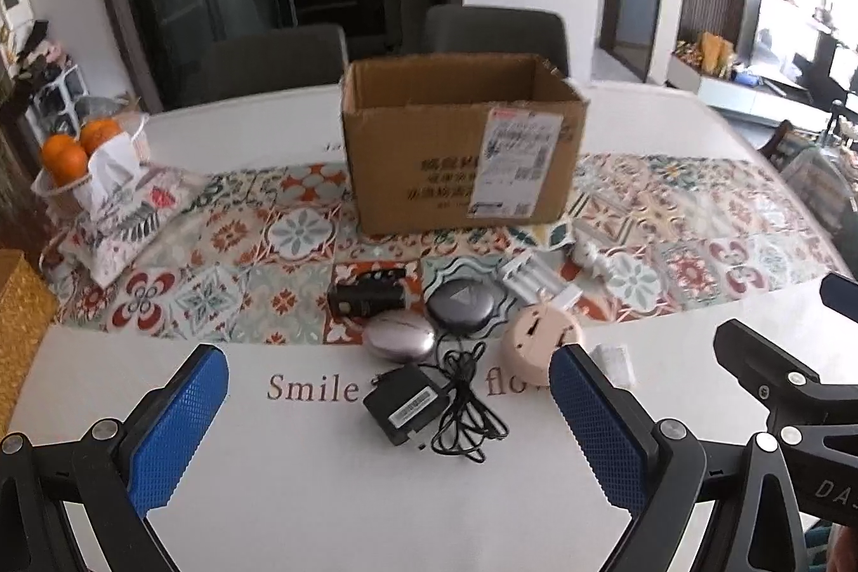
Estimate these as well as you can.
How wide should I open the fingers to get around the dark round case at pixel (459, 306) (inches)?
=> 2.2
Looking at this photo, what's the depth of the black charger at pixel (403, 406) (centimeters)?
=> 27.1
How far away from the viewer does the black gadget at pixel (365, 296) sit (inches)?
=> 13.7
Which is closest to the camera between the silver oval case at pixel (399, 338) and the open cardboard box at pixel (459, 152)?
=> silver oval case
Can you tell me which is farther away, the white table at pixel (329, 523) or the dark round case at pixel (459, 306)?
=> dark round case
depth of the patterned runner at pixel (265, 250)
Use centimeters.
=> 44.1
